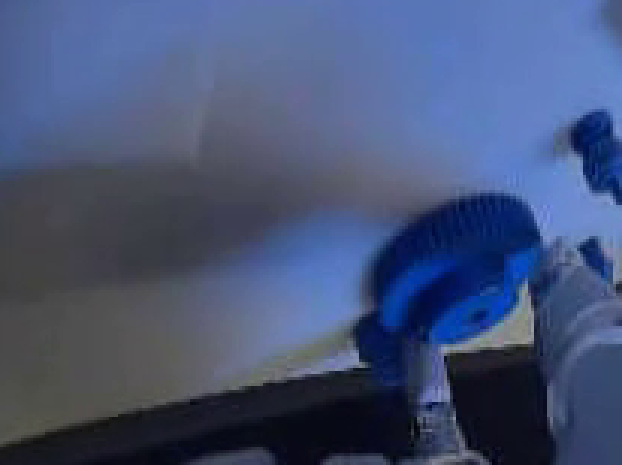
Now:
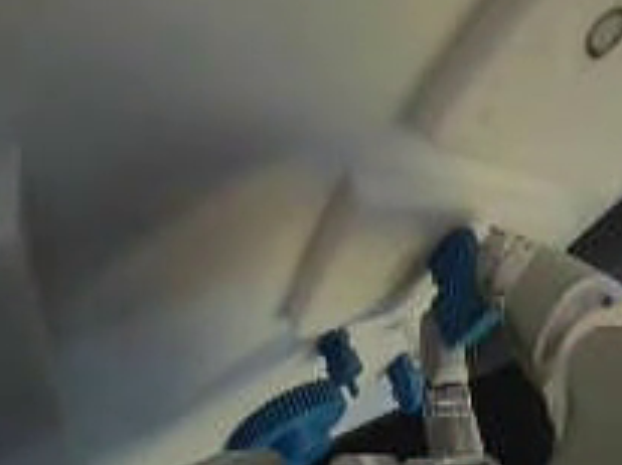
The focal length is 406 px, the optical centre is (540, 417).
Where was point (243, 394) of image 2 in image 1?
[466, 135]
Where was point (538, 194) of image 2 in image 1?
out of view
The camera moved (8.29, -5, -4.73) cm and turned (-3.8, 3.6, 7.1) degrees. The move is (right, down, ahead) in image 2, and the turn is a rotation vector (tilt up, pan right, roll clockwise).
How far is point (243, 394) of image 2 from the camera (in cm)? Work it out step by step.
In image 1: (466, 135)
Lens distortion: too large to triangulate
Depth by eye ≈ 13.0 cm
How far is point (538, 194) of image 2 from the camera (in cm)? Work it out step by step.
In image 1: out of view, so can't triangulate
Depth by eye ≈ 14.1 cm
